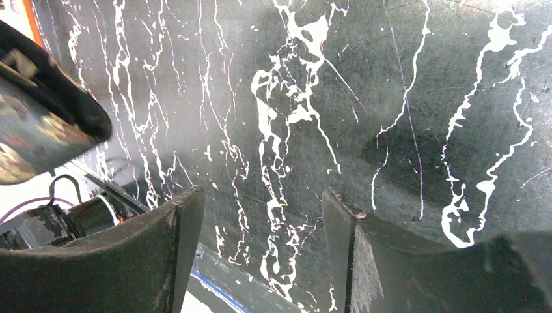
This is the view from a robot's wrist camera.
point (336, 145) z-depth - 18.4 centimetres.
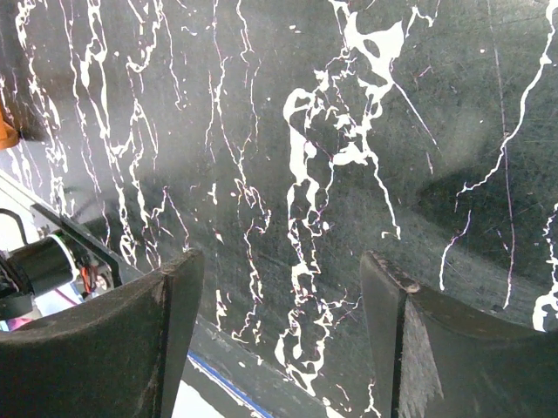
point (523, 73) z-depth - 12.8 centimetres.
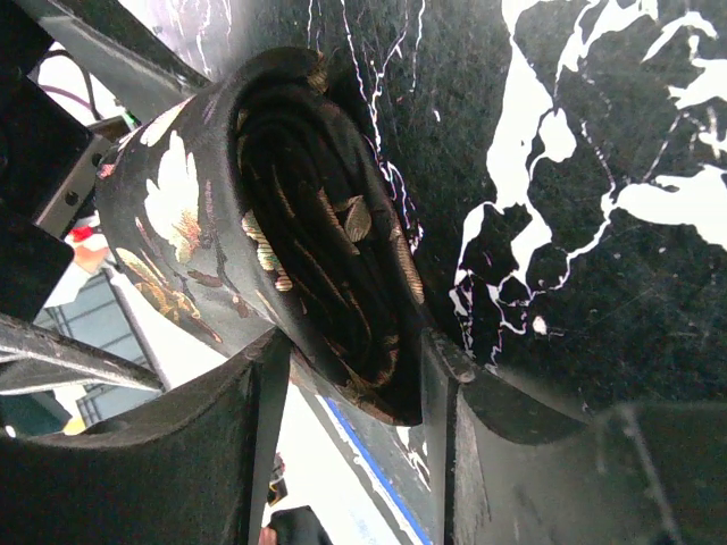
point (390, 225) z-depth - 13.7 centimetres.
